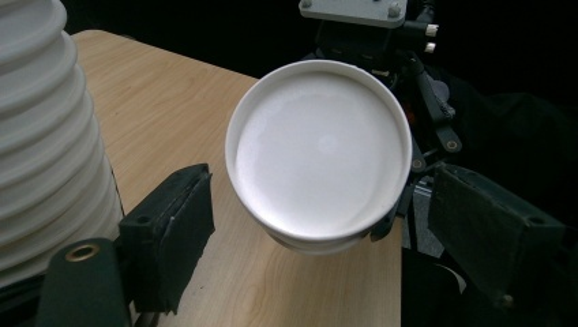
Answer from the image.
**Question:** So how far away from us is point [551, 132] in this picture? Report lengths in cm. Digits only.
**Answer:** 30.2

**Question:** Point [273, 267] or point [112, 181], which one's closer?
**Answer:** point [112, 181]

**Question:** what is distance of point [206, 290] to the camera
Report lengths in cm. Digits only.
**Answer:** 24.8

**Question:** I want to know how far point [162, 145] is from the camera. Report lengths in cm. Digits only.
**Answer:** 36.3

